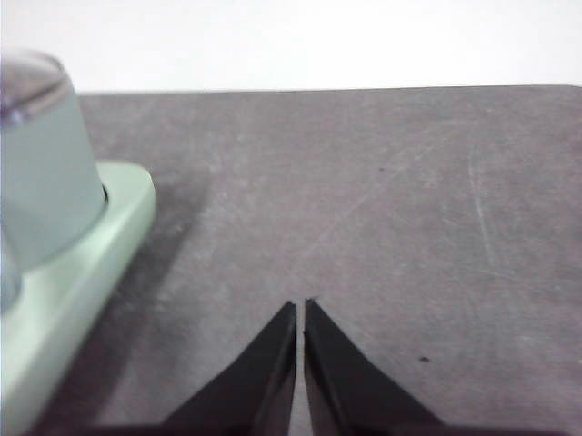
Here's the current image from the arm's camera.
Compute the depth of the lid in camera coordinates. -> About 228 millimetres.
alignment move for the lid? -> Left 148 millimetres, then up 61 millimetres.
